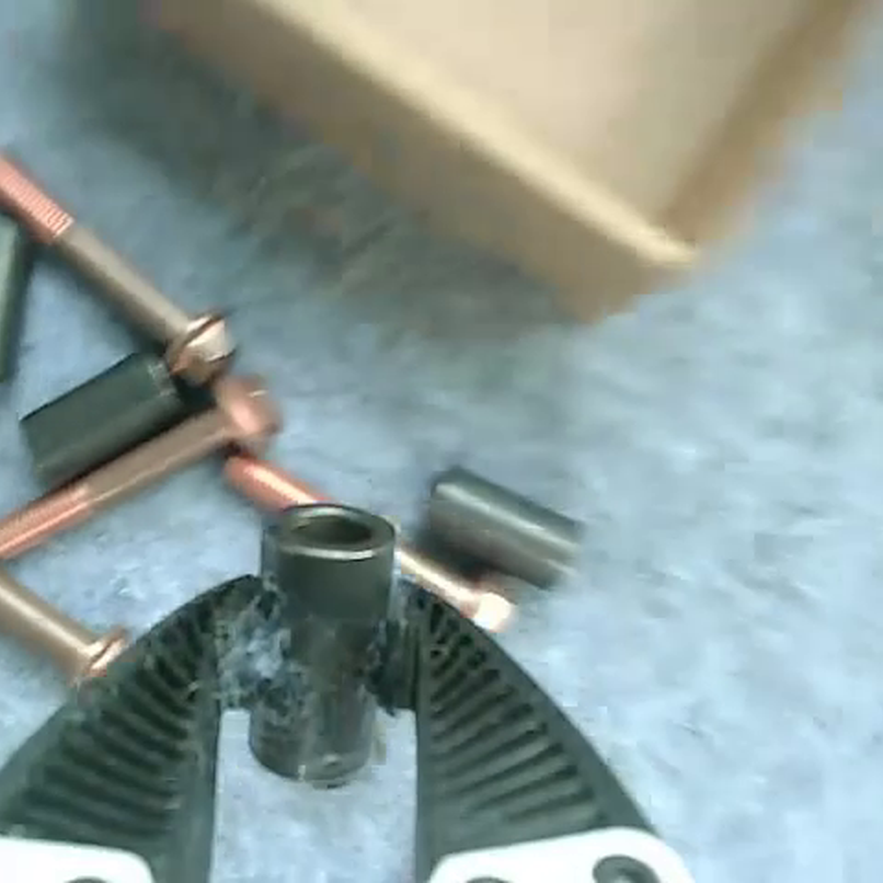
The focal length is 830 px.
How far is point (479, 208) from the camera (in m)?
0.167
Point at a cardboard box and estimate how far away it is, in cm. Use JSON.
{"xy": [585, 138], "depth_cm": 19.4}
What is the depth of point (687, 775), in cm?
19.9
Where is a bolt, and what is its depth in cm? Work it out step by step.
Position in the image: (245, 418)
Edges: (11, 513), (273, 401)
Apparent size = √((273 − 11)² + (513 − 401)²) = 285 px
Physical size ≈ 6.8 cm
Distance from the camera = focal length × physical size / apparent size = 830 × 6.8 / 285 = 19.8 cm
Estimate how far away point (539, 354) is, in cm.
19.8
